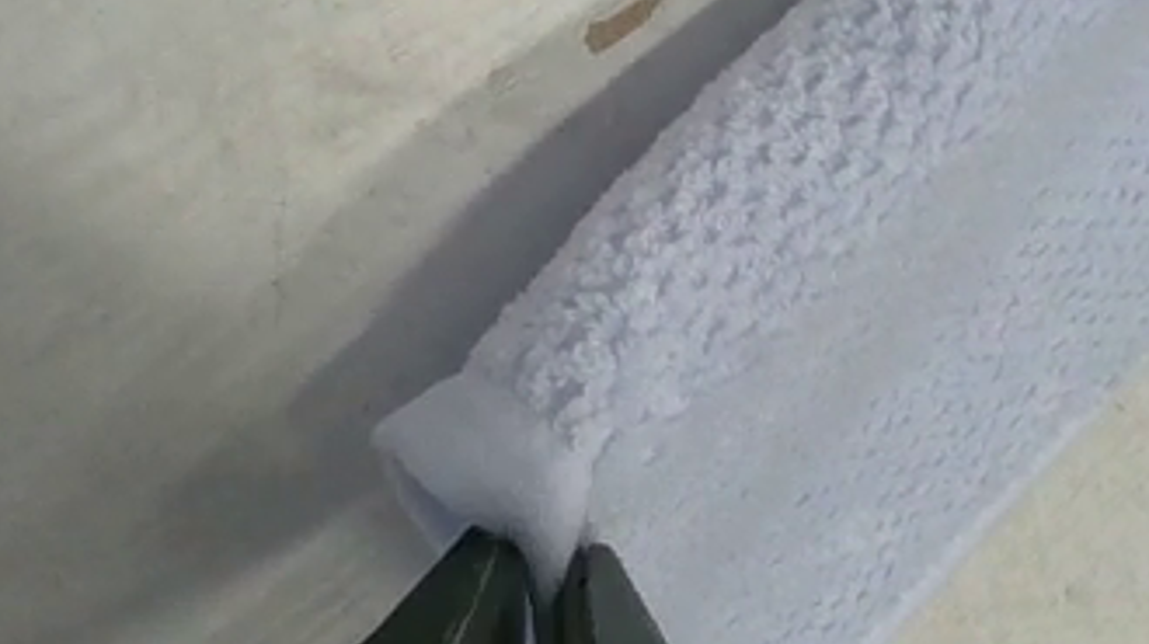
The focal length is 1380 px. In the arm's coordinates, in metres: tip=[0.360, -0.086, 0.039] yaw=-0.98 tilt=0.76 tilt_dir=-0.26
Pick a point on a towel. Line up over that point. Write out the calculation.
Towel: at (819, 335)
Where the gripper would land: (538, 570)
Offset right in the picture ≈ 0.056 m
Offset up in the picture ≈ 0.010 m
Picture right, in the arm's axes = (cos(yaw), sin(yaw)) = (cos(-0.98), sin(-0.98)) = (0.557, -0.830)
Picture up, in the arm's axes = (-sin(yaw), cos(yaw)) = (0.830, 0.557)
Move = offset right × picture right + offset up × picture up = 0.056 × (0.557, -0.830) + 0.010 × (0.830, 0.557) = (0.039, -0.041) m
Target = tip + move = (0.360, -0.086) + (0.039, -0.041) = (0.399, -0.127) m
Distance to move = √(0.039² + (-0.041)²) = 0.057 m
Already lined up (within 0.02 m)? 0.057 ≥ 0.02, so no
